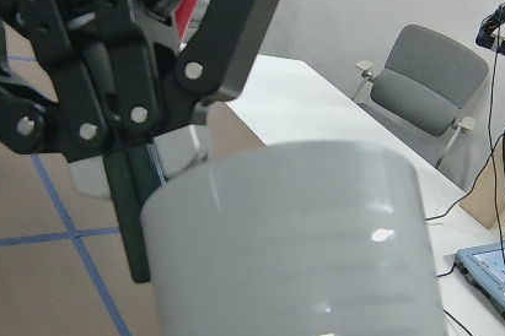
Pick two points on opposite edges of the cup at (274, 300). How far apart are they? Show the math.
Real size ≈ 7.1 cm
Edges: (161, 322), (434, 271)
Size in the image = √((434 − 161)² + (322 − 271)²) = 278 px
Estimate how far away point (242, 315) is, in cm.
12.9
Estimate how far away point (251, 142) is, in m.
0.966
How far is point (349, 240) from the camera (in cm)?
13.2
